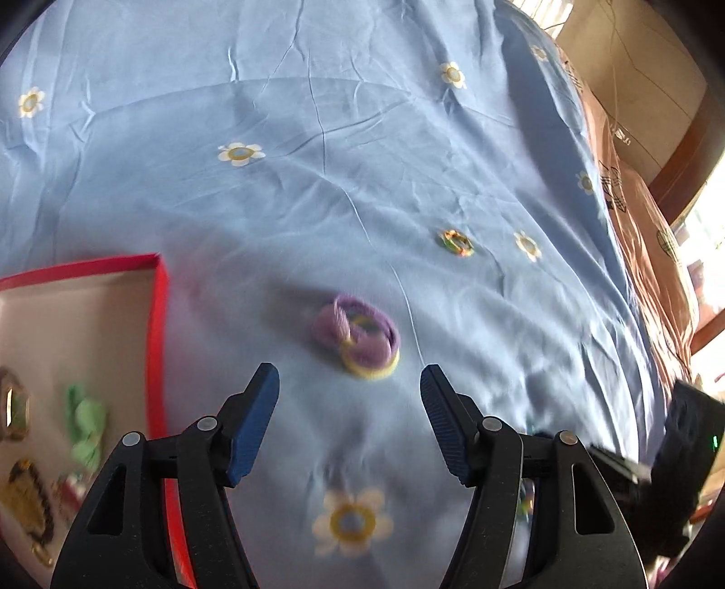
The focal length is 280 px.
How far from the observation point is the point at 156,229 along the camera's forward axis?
16.3 cm

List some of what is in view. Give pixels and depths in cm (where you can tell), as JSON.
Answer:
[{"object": "brownish-pink blanket", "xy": [634, 235]}, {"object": "small multicoloured ring", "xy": [456, 242]}, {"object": "purple hair tie", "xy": [362, 335]}, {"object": "red-rimmed tray", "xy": [159, 326], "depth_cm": 13.5}]

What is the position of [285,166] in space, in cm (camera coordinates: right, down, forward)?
(-5.8, -11.9, 22.9)

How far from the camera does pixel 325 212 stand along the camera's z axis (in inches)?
8.43

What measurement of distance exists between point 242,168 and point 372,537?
0.29 meters

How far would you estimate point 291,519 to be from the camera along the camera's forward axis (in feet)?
0.37

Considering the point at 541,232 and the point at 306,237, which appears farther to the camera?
the point at 541,232

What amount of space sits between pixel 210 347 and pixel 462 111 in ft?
1.41

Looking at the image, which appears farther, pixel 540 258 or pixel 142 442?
pixel 540 258

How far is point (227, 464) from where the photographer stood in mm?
60

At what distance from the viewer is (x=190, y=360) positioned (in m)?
0.14

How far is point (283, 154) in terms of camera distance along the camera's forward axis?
9.42 inches

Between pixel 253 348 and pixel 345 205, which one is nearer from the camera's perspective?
pixel 253 348

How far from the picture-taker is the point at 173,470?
0.191 ft

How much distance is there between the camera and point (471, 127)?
0.33 metres

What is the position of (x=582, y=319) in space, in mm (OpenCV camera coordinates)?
(260, 23, 231)

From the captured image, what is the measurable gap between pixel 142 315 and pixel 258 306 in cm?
8.0

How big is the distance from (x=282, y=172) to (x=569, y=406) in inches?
13.00
